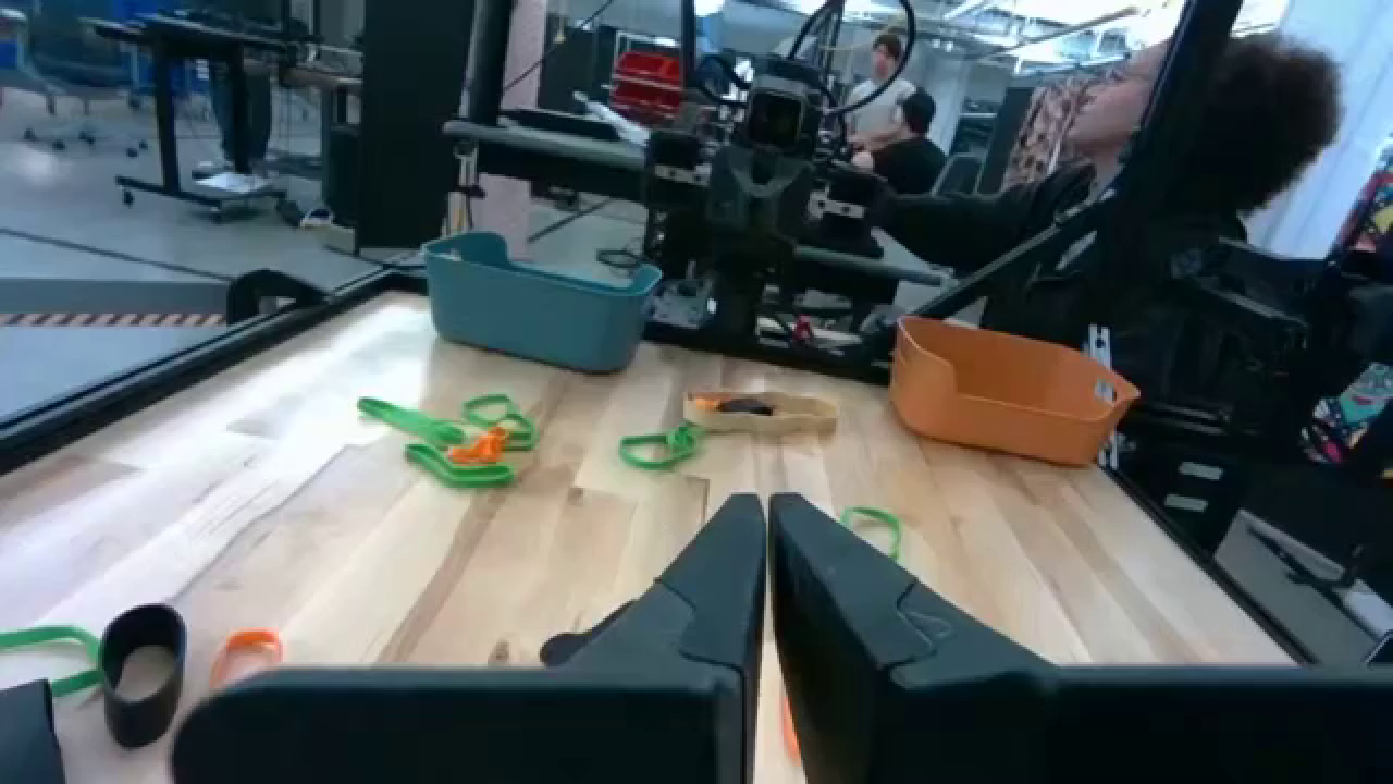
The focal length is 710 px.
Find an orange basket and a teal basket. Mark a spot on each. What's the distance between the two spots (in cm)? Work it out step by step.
Orange basket: pixel (960, 401), depth ≈ 61.2 cm
Teal basket: pixel (558, 319), depth ≈ 60.4 cm
Difference in the image plane ≈ 35.5 cm
Depth difference = 61.2 - 60.4 = 0.8 cm
Straight-line distance = √(difference in the image plane² + depth difference²) = √(35.5² + 0.8²) = 35.5 cm
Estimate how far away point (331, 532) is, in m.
0.36
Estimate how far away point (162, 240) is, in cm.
343.3
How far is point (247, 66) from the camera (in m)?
3.92
